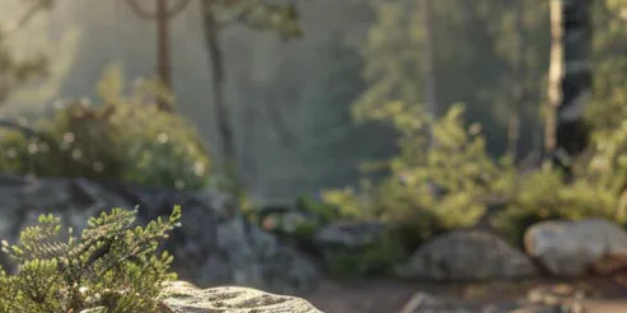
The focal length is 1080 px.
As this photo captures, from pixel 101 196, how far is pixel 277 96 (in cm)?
4438

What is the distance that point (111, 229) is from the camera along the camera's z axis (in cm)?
431

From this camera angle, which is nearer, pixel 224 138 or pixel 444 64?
pixel 224 138

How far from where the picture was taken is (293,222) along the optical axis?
1359 cm

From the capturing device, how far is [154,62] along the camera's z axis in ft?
200

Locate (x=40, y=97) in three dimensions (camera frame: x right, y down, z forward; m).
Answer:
(-9.15, -1.98, 35.69)

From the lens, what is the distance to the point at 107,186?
10044mm

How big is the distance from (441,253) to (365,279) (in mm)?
915

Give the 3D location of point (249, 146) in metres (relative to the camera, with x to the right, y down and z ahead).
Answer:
(-3.11, -0.46, 52.46)

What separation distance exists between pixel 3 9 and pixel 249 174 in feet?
86.4

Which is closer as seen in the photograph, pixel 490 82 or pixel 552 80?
pixel 552 80

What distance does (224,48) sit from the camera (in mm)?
54907

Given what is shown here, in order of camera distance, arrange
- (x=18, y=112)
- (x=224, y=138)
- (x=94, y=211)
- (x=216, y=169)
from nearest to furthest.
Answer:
(x=94, y=211) → (x=216, y=169) → (x=224, y=138) → (x=18, y=112)

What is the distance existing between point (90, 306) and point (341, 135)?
142ft

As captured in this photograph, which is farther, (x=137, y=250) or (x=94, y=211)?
(x=94, y=211)

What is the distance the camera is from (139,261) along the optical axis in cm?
467

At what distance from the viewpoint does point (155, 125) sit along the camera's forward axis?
1228 centimetres

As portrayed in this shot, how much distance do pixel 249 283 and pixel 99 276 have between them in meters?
6.65

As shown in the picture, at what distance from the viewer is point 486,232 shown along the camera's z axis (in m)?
12.4

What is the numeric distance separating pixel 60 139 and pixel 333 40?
37.5 meters

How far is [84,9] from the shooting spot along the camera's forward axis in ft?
221

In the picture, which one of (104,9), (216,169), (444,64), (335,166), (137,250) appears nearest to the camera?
(137,250)

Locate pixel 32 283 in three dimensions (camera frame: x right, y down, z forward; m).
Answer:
(-1.09, 0.49, 4.14)
